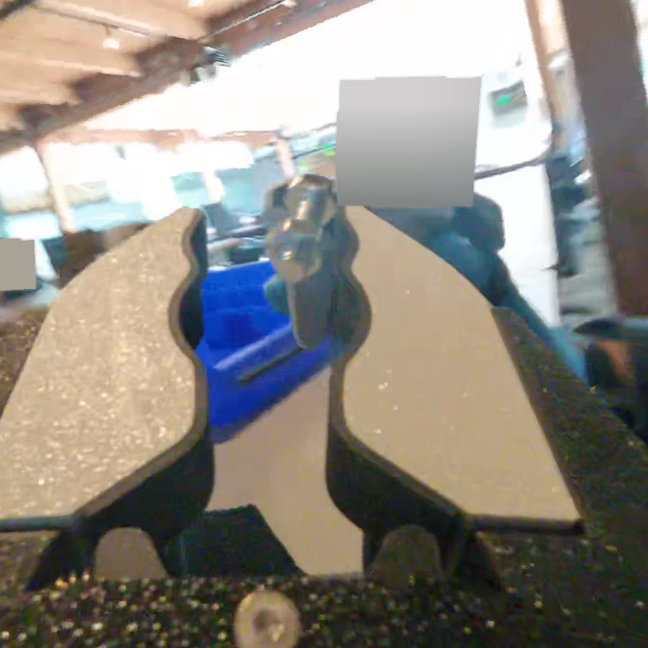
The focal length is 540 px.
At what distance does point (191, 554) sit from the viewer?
9.06 inches

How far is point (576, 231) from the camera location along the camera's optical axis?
310.3 centimetres

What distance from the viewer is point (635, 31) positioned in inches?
58.05

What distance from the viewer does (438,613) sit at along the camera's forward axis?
0.06 metres

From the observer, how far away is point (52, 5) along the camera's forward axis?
14.355ft

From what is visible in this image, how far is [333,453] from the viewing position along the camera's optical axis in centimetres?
7.7

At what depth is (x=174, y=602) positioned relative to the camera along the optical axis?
5.3 centimetres

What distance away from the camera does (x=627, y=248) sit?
164.8 centimetres

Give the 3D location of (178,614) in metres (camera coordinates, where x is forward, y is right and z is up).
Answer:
(0.052, -0.014, -0.026)

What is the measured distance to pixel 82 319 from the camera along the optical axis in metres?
0.09
